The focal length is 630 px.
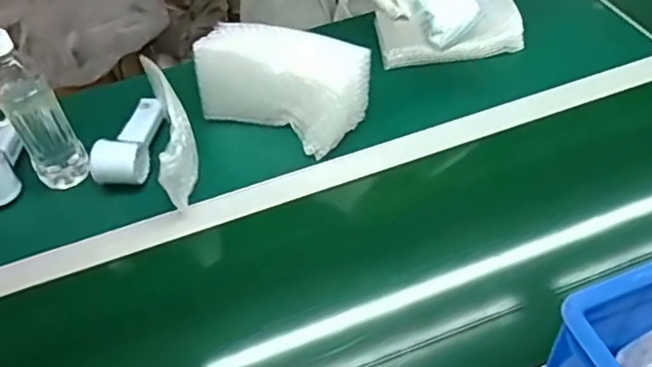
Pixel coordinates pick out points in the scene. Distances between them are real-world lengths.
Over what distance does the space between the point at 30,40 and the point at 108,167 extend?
1.01m

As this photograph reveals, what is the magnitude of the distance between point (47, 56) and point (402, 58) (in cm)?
107.1

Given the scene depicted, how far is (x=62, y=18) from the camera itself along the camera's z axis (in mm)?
1582

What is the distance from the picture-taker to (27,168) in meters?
0.83

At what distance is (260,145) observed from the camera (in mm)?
949

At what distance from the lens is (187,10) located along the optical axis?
5.697 feet

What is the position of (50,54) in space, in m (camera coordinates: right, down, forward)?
(-0.704, -0.331, 1.611)

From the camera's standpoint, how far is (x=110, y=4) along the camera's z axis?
1.57 meters

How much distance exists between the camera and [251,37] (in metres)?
0.81

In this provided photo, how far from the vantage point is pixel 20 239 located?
2.574 ft

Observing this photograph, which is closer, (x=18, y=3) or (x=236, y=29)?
(x=236, y=29)

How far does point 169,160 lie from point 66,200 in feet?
0.61

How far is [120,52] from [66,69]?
0.466ft

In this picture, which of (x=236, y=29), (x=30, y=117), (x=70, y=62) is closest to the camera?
(x=30, y=117)

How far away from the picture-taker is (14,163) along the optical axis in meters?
0.81

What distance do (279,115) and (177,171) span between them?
17.8 cm

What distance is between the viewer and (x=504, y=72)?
1.02 m

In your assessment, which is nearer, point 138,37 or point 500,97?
point 500,97

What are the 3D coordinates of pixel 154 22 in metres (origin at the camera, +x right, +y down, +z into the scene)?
(-0.430, -0.404, 1.583)

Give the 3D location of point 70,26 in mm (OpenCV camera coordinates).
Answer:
(-644, -395, 1589)

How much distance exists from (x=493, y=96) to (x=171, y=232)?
0.56 metres

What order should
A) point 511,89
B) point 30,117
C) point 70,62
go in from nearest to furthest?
point 30,117 < point 511,89 < point 70,62
